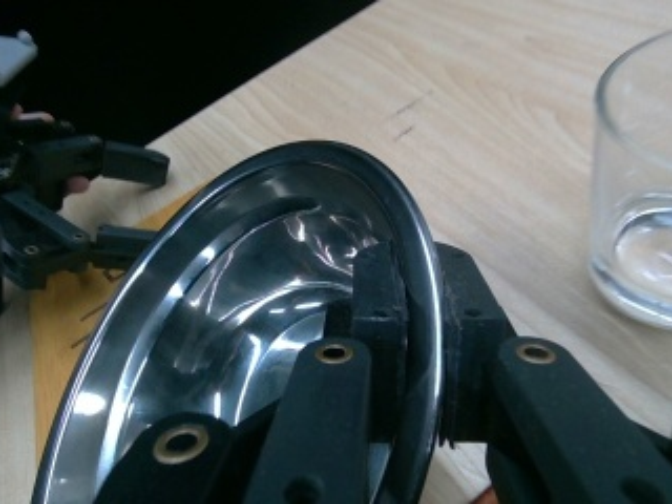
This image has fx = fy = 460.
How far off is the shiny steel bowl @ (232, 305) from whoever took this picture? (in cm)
~17.6 cm
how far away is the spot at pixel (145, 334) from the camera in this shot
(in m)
~0.175 m
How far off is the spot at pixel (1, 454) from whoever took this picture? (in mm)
~230 mm
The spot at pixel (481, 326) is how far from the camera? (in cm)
~7.6 cm
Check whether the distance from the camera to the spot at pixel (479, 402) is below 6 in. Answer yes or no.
Yes
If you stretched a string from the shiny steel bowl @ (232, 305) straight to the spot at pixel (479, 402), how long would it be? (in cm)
~11.8 cm
